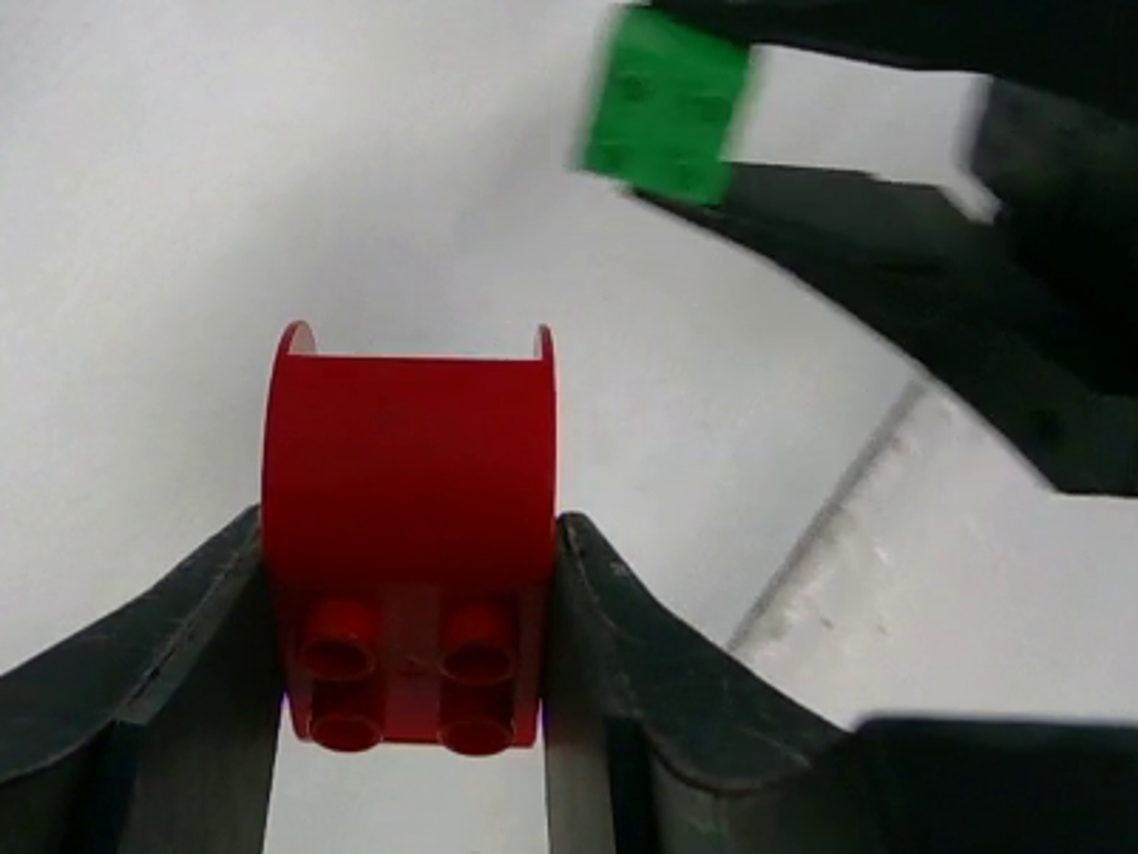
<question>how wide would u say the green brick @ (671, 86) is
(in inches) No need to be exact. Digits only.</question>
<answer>1</answer>
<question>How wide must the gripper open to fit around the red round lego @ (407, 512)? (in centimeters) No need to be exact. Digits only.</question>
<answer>3</answer>
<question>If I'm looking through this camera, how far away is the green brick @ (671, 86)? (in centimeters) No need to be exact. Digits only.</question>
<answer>22</answer>
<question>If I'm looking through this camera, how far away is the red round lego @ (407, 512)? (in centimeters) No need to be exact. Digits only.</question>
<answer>12</answer>
